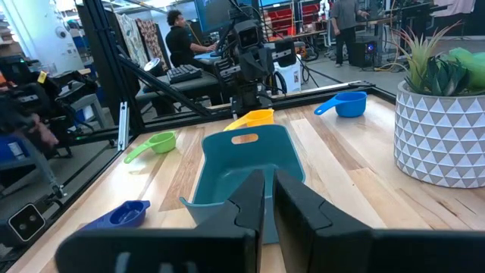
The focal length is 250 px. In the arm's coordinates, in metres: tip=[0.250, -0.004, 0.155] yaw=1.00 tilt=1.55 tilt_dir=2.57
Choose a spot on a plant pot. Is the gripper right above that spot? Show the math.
Plant pot: at (440, 121)
Where the gripper would land: below the picture
Offset right in the picture ≈ 0.222 m
Offset up in the picture ≈ 0.194 m
Picture right, in the arm's axes = (cos(yaw), sin(yaw)) = (cos(1.00), sin(1.00)) = (0.540, 0.841)
Picture up, in the arm's axes = (-sin(yaw), cos(yaw)) = (-0.841, 0.540)
Move = offset right × picture right + offset up × picture up = 0.222 × (0.540, 0.841) + 0.194 × (-0.841, 0.540) = (-0.043, 0.291) m
Goal = tip + move = (0.250, -0.004) + (-0.043, 0.291) = (0.207, 0.287) m
Distance to move = √((-0.043)² + 0.291²) = 0.294 m
Lined up (within 0.02 m)? 0.294 ≥ 0.02, so no
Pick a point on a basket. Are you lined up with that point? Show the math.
Basket: at (268, 154)
Where the gripper would land: below the picture
Offset right in the picture ≈ 0.008 m
Offset up in the picture ≈ 0.308 m
Picture right, in the arm's axes = (cos(yaw), sin(yaw)) = (cos(1.00), sin(1.00)) = (0.540, 0.841)
Picture up, in the arm's axes = (-sin(yaw), cos(yaw)) = (-0.841, 0.540)
Move = offset right × picture right + offset up × picture up = 0.008 × (0.540, 0.841) + 0.308 × (-0.841, 0.540) = (-0.255, 0.173) m
Goal = tip + move = (0.250, -0.004) + (-0.255, 0.173) = (-0.005, 0.169) m
Distance to move = √((-0.255)² + 0.173²) = 0.308 m
Lined up (within 0.02 m)? 0.308 ≥ 0.02, so no
